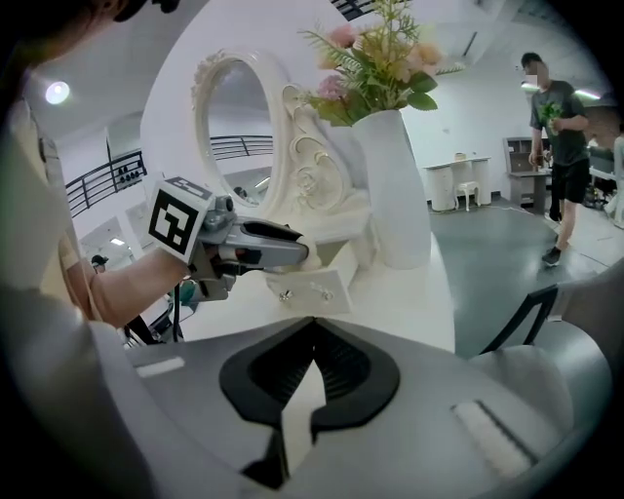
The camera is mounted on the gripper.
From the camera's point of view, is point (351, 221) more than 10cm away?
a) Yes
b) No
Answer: a)
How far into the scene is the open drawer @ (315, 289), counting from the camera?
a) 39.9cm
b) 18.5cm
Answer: b)
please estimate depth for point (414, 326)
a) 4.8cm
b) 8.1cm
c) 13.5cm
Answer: c)
